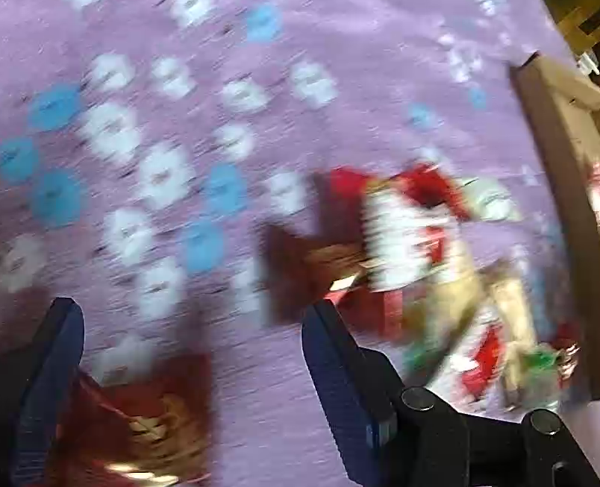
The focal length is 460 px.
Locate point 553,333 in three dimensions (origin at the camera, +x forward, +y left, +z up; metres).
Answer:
(0.297, -0.189, -0.070)

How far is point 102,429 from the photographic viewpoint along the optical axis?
0.120 metres

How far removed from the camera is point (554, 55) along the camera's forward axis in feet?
1.615

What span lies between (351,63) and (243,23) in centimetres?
7.0

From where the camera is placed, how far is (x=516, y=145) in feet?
1.123

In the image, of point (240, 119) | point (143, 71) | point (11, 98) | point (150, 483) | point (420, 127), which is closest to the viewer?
point (150, 483)

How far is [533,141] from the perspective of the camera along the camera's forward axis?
366 mm

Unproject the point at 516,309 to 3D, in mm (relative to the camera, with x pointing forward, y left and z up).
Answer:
(258, -134, -43)

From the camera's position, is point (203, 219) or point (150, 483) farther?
point (203, 219)

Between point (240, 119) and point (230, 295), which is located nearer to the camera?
point (230, 295)

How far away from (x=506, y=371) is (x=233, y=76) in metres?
0.224

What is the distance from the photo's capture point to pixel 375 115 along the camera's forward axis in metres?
0.251

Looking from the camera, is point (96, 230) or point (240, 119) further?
point (240, 119)

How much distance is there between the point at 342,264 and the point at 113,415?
0.321ft

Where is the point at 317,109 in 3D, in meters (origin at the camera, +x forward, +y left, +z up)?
(0.228, -0.010, 0.068)

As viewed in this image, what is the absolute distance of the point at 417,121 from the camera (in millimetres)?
272

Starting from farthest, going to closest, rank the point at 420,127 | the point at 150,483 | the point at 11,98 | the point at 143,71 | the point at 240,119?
the point at 420,127 → the point at 240,119 → the point at 143,71 → the point at 11,98 → the point at 150,483

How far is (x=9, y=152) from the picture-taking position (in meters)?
0.140

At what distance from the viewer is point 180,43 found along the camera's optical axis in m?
0.196

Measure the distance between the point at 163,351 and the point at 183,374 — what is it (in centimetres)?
1.1

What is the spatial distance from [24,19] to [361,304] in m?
0.188

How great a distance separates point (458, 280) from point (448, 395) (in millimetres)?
62

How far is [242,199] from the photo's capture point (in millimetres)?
190
